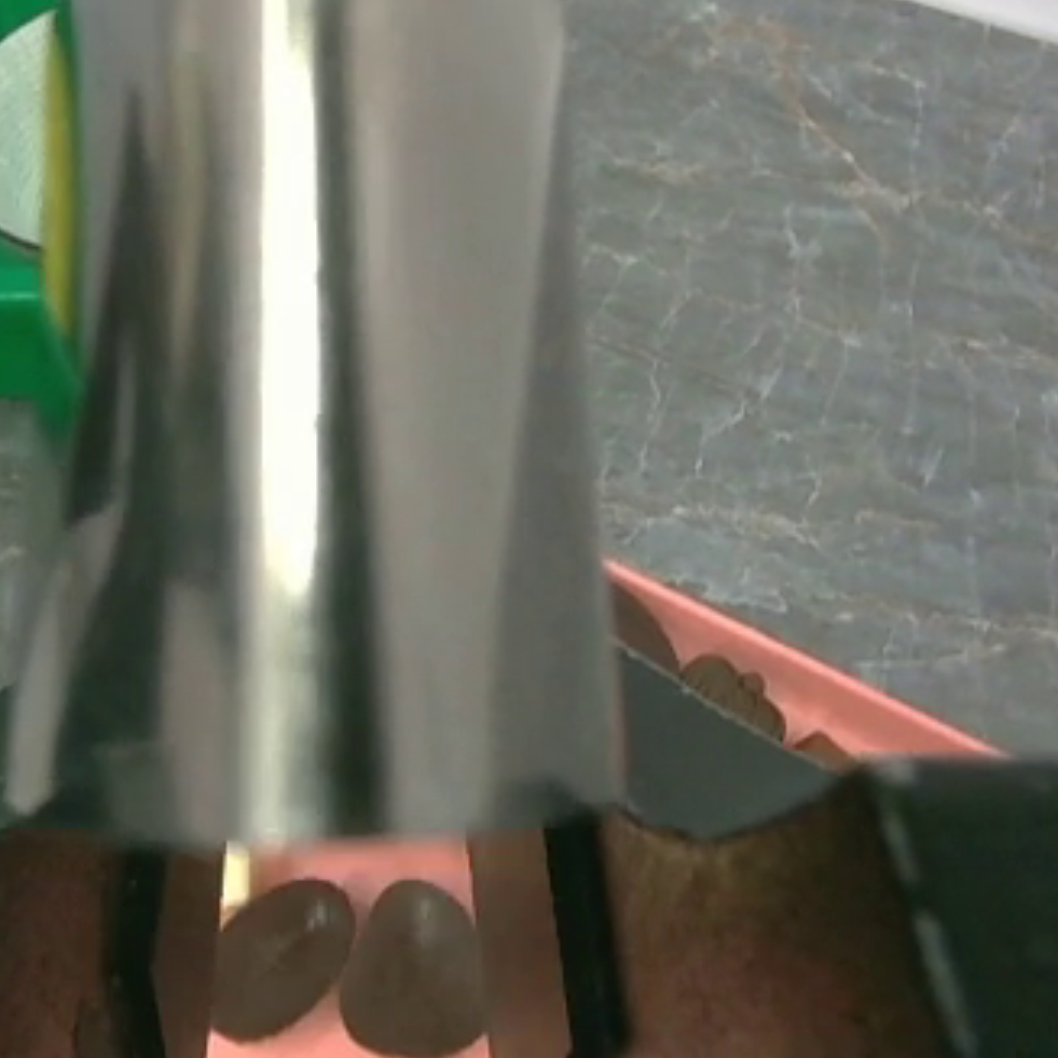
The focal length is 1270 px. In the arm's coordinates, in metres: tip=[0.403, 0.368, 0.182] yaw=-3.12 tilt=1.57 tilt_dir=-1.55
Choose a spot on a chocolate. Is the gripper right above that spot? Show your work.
Chocolate: at (415, 975)
Where the gripper would land: (396, 913)
Offset right in the image ≈ 0.003 m
Offset up in the image ≈ -0.012 m
Image right, in the arm's axes = (cos(yaw), sin(yaw)) = (cos(-3.12), sin(-3.12)) = (-1.000, -0.022)
Image up, in the arm's axes = (-sin(yaw), cos(yaw)) = (0.022, -1.000)
Move = offset right × image right + offset up × image up = 0.003 × (-1.000, -0.022) + (-0.012) × (0.022, -1.000) = (-0.003, 0.012) m
New position = tip + move = (0.403, 0.368) + (-0.003, 0.012) = (0.400, 0.380) m
Length of the move = √((-0.003)² + 0.012²) = 0.012 m
Lined up (within 0.02 m)? 0.012 < 0.02, so yes
